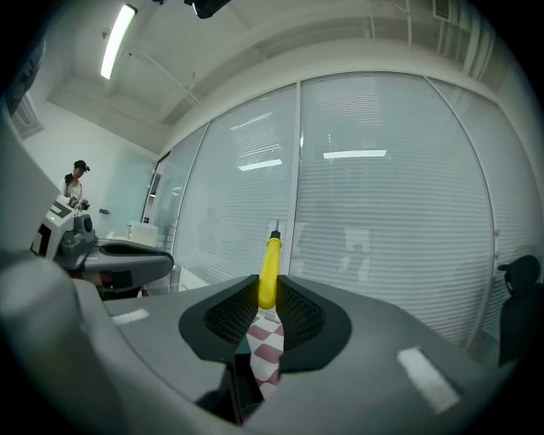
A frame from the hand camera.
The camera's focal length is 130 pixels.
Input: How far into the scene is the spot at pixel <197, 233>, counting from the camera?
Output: 85.6 cm
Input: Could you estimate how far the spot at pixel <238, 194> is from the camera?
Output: 74.2 cm
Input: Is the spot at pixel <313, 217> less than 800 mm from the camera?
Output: yes
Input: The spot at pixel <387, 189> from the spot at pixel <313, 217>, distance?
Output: 33.4 cm
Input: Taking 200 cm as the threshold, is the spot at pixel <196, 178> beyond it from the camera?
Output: no
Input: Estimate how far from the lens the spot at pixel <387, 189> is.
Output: 40.6 cm
